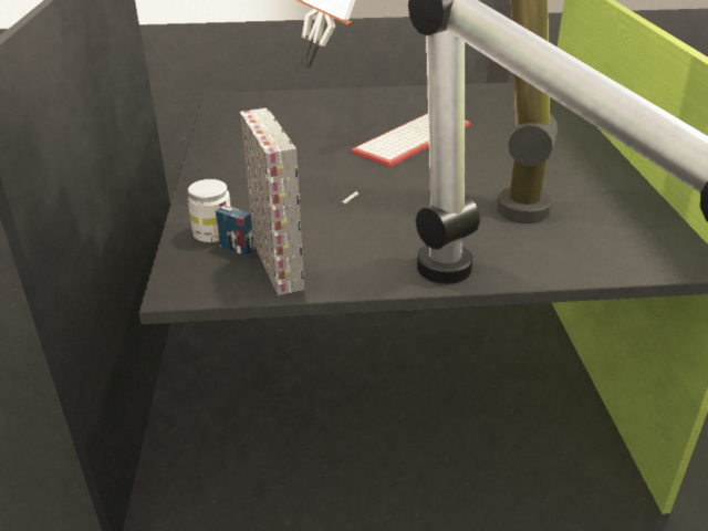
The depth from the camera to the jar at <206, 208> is 144 centimetres.
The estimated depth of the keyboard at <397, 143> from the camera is 188 centimetres.
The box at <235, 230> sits 143 centimetres from the camera.
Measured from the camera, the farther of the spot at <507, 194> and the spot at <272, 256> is the spot at <507, 194>.
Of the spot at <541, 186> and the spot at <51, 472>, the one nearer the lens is the spot at <541, 186>.
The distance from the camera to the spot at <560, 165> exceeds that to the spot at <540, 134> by 35 centimetres.
